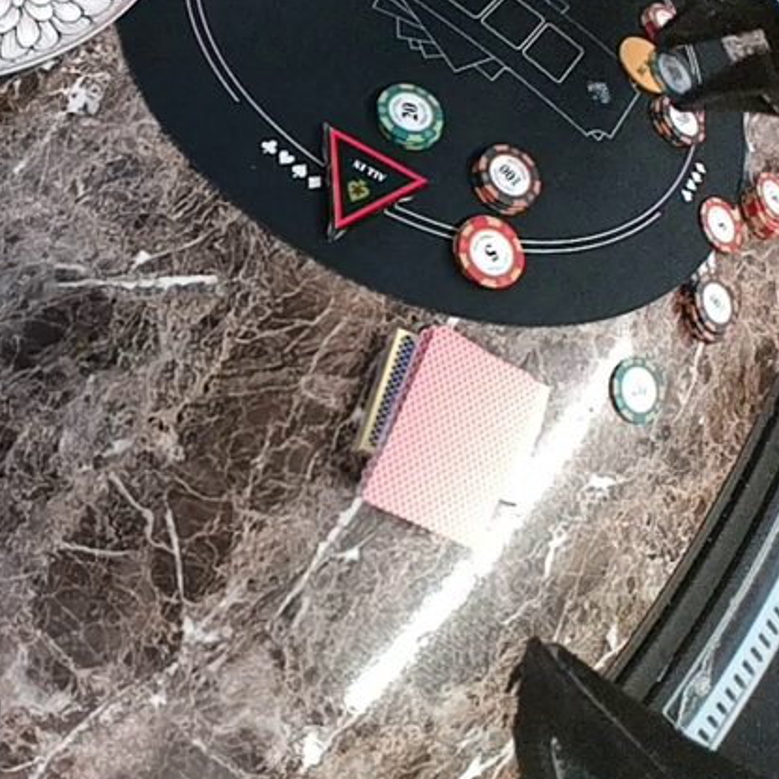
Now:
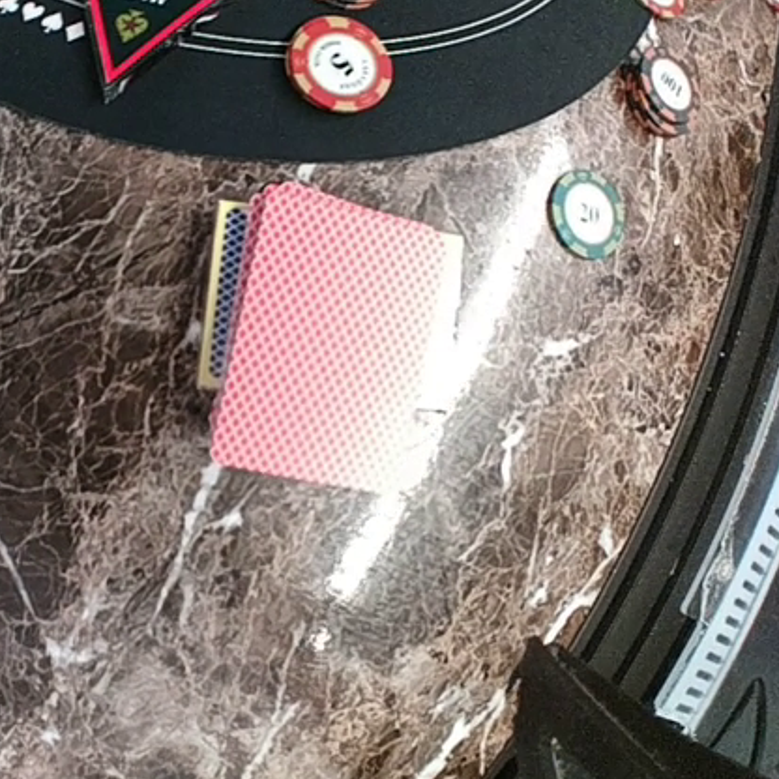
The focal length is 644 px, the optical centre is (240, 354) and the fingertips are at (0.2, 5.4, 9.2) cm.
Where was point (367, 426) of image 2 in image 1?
[464, 501]
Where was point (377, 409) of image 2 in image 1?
[471, 491]
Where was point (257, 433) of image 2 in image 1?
[396, 486]
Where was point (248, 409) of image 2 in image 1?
[394, 468]
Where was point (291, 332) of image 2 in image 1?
[432, 424]
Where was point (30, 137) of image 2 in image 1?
[270, 249]
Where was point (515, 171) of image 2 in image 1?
[592, 350]
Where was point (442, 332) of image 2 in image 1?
[524, 452]
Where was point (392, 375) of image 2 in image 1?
[485, 471]
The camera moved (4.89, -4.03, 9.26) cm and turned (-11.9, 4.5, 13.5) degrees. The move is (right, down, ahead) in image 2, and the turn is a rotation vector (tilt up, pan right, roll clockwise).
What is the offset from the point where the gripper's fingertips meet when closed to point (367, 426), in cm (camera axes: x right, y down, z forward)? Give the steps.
In image 1: (464, 501)
Lens distortion: large, but it has little effect on this depth
Without the rotation = (464, 501) rotated by (11.9, -4.5, -13.5) degrees = (417, 316)
Shift in y = 316 - 426 = -110 px
Pixels from centre = 316 - 354 = -38 px
Depth = (focal length × move down - pixels from centre × move ahead) / shift = (644 × (-4.03) - (-38) × 9.26) / (-110) = (-2595.32 - (-351.88)) / (-110) = -2243.44 / (-110) = 20.4 cm
Right of the camera = (x - centre x) × depth / focal length = (367 - 240) × 20.4 / 644 = 4.0 cm
Down from the camera = (y - centre y) × depth / focal length = (426 - 354) × 20.4 / 644 = 2.3 cm
From the fingertips = (right, down, depth) - fingertips = (4.0, 2.3, 20.4) - (0.2, 5.4, 9.2) = (3.8, -3.1, 11.2) cm
Between the fingers? no
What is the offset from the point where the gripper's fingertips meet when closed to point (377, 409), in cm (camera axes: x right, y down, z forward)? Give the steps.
In image 1: (471, 491)
Lens distortion: large, but it has little effect on this depth
Without the rotation = (471, 491) rotated by (11.9, -4.5, -13.5) degrees = (422, 305)
Shift in y = 305 - 409 = -104 px
Pixels from centre = 305 - 354 = -49 px
Depth = (focal length × move down - pixels from centre × move ahead) / shift = (644 × (-4.03) - (-49) × 9.26) / (-104) = (-2595.32 - (-453.74)) / (-104) = -2141.58 / (-104) = 20.6 cm
Right of the camera = (x - centre x) × depth / focal length = (377 - 240) × 20.6 / 644 = 4.4 cm
Down from the camera = (y - centre y) × depth / focal length = (409 - 354) × 20.6 / 644 = 1.8 cm
From the fingertips = (right, down, depth) - fingertips = (4.4, 1.8, 20.6) - (0.2, 5.4, 9.2) = (4.2, -3.6, 11.4) cm
Between the fingers? no
